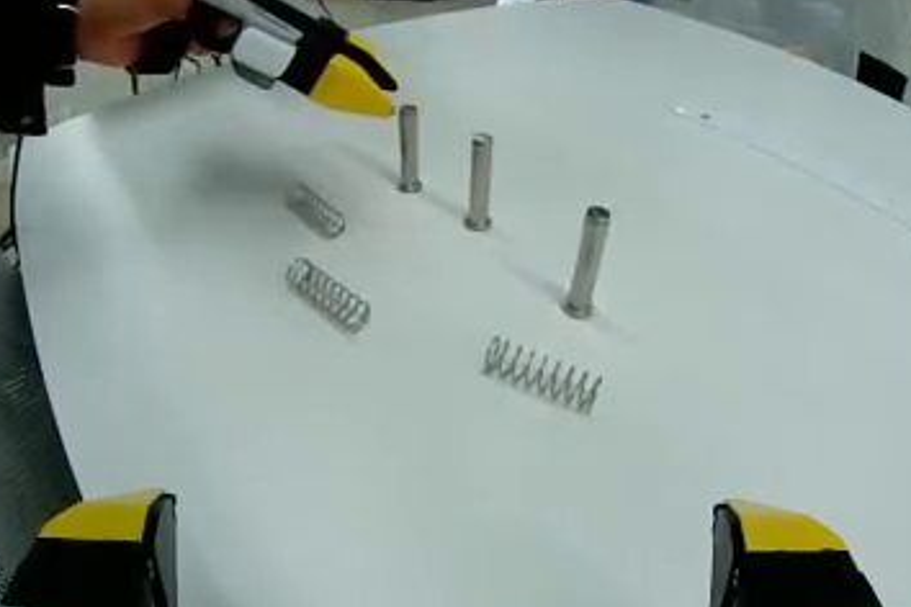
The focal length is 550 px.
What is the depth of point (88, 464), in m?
0.190
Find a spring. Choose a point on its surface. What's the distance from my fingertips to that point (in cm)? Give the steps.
Where the fingertips would meet: at (447, 520), depth: about 12.5 cm
Spring: at (557, 381), depth: about 23.2 cm
Forward = object depth - fingertip depth = 23.2 - 12.5 = 10.7 cm
Right of the fingertips: about 5.1 cm
Down from the fingertips: about -1.3 cm
Straight-line distance = sqrt(forward^2 + right^2 + down^2) = sqrt(10.7^2 + 5.1^2 + (-1.3)^2) = 11.9 cm
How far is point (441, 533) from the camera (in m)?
0.179
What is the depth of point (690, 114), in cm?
50.4
